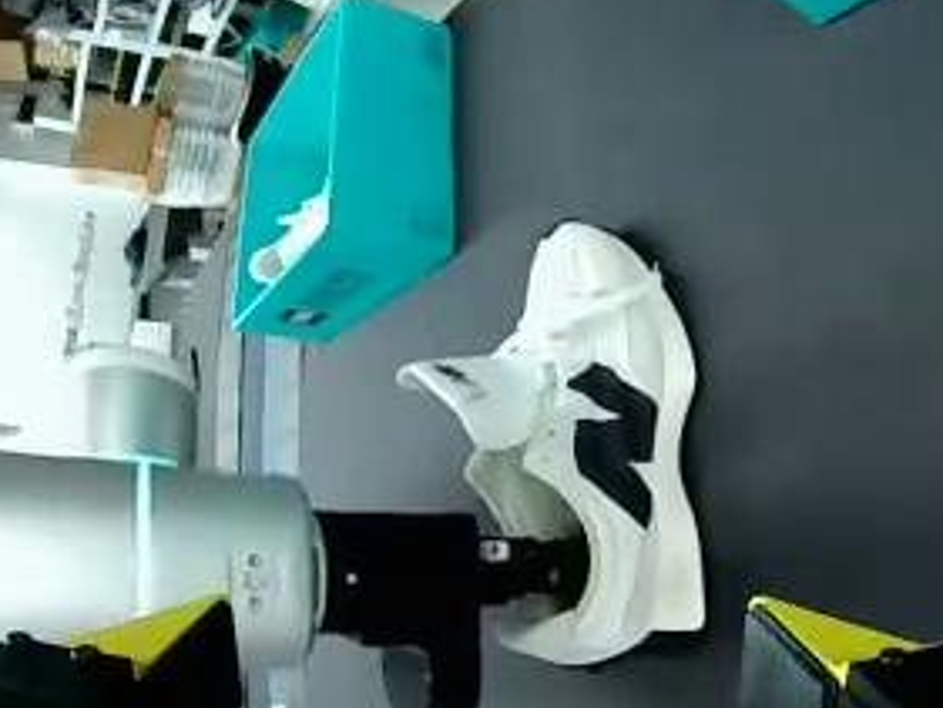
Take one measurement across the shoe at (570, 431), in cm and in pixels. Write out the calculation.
Actual size ~ 21.8 cm
Opposite edges: (524, 308), (646, 631)
Size in pixels = sqrt((646 - 524)**2 + (631 - 308)**2) = 345 px
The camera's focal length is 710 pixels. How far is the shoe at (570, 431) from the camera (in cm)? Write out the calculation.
Distance from the camera = focal length * actual size / size in pixels = 710 * 21.8 / 345 = 44.9 cm
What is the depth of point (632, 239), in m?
0.49
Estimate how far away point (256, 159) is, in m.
0.97
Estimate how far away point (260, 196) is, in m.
0.97
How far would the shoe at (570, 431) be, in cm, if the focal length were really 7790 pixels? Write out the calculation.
Distance from the camera = focal length * actual size / size in pixels = 7790 * 21.8 / 345 = 492.2 cm
